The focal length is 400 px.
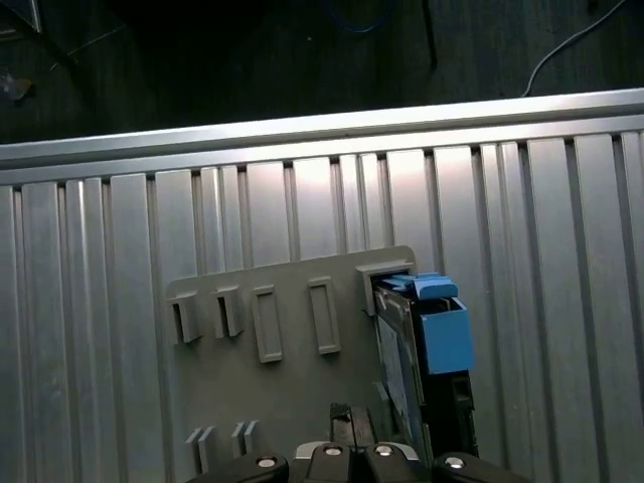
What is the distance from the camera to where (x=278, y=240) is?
0.33 meters

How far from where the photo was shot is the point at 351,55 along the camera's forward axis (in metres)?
1.19

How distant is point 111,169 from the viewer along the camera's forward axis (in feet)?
1.11

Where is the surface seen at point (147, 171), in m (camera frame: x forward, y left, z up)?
(0.337, 0.149, 0.064)

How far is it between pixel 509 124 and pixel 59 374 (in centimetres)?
43.5

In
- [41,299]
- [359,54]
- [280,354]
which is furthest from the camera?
[359,54]

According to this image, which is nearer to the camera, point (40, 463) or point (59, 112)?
point (40, 463)

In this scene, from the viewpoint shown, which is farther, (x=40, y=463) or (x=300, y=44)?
(x=300, y=44)

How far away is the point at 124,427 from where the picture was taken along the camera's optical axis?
330 millimetres

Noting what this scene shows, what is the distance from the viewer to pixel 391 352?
0.817 ft

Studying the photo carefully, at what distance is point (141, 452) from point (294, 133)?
0.30m

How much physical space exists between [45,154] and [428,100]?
3.528 ft

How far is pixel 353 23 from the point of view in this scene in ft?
3.89

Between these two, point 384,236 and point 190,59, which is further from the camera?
point 190,59

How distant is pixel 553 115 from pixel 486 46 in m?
1.03

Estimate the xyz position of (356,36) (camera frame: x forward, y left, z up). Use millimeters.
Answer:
(1186, -103, 629)

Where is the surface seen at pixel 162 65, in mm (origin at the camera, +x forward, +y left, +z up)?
(1209, 489, 553)

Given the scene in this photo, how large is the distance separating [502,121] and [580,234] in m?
0.11

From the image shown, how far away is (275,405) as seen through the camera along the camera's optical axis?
0.32 meters

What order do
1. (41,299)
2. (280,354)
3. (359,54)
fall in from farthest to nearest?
(359,54) → (41,299) → (280,354)

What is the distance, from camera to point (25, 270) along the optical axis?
1.100 ft

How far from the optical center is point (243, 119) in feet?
3.93

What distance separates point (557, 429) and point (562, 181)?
8.02 inches
